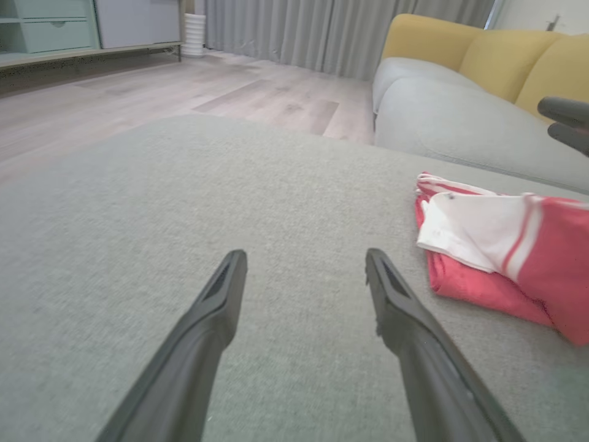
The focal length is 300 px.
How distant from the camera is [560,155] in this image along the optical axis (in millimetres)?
631

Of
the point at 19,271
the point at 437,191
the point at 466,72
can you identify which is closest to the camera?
the point at 19,271

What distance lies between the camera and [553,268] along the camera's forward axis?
17.5 centimetres

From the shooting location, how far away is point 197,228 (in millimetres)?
231

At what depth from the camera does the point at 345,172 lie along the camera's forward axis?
1.106 ft

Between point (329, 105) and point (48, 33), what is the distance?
1.65m

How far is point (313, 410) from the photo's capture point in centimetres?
14.1

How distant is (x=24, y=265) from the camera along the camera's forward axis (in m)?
0.19

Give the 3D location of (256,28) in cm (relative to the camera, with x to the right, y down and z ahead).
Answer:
(-41.3, -212.4, 339.8)

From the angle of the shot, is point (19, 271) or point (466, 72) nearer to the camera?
point (19, 271)

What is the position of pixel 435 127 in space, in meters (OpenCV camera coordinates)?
(0.332, -0.219, 0.702)

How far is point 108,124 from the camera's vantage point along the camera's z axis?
133.7 centimetres

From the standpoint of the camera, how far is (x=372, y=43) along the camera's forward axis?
10.500 feet

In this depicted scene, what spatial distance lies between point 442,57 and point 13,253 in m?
2.88

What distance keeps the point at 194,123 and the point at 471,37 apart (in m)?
2.66

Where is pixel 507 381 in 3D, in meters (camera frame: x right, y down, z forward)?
(0.120, 0.090, 0.157)

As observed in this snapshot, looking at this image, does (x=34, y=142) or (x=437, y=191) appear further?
(x=34, y=142)

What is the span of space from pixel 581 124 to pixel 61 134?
152.2 centimetres

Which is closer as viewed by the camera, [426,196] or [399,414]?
[399,414]

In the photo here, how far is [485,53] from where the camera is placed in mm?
1915

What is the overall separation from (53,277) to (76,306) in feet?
0.10

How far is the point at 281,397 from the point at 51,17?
7.107 ft

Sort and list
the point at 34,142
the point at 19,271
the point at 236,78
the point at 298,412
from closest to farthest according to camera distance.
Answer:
1. the point at 298,412
2. the point at 19,271
3. the point at 34,142
4. the point at 236,78
